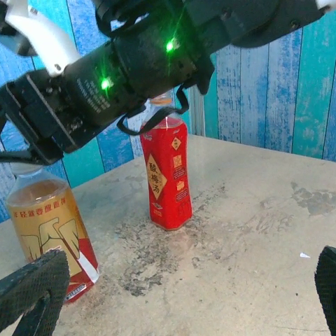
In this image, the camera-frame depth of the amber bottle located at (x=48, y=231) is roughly 0.295 meters.
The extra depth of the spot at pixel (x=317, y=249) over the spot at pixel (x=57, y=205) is 0.075 meters.
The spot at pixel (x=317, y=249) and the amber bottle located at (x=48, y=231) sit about 0.349 meters from each other.
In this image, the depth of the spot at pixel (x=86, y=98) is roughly 0.220 meters.
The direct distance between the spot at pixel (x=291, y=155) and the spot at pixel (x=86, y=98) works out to 0.584 meters.
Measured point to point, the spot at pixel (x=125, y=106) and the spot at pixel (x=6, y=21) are 0.107 meters apart.
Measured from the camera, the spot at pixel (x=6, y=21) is 0.215 meters away.
